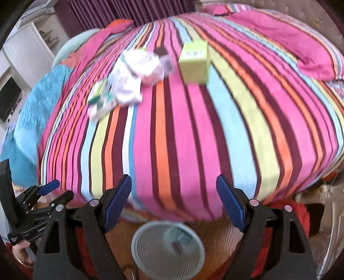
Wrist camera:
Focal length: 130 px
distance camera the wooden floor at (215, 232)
about 483 millimetres
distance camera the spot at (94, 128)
about 254 millimetres
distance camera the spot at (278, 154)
about 138 millimetres
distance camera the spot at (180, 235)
about 428 millimetres
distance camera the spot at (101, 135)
about 236 millimetres
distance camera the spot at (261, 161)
about 144 millimetres
